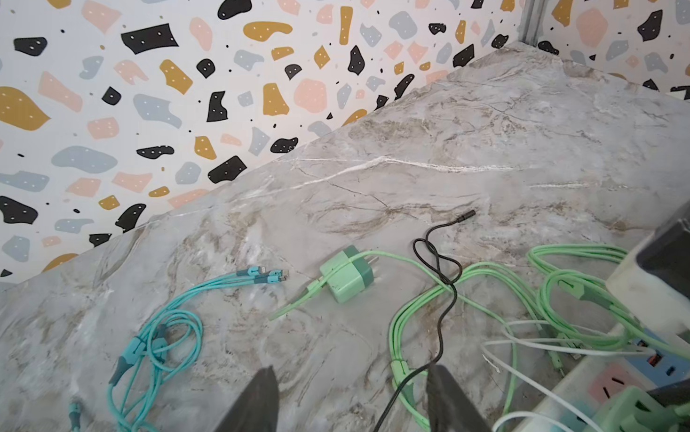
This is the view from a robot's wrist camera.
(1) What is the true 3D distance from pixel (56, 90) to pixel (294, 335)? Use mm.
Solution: around 368 millimeters
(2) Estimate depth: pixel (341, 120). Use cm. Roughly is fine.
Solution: around 57 centimeters
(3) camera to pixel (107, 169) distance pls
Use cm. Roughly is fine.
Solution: around 43 centimeters
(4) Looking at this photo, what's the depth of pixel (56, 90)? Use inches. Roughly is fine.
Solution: around 14 inches
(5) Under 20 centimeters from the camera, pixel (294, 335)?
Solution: no
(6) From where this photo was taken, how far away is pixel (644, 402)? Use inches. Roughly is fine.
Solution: around 7 inches
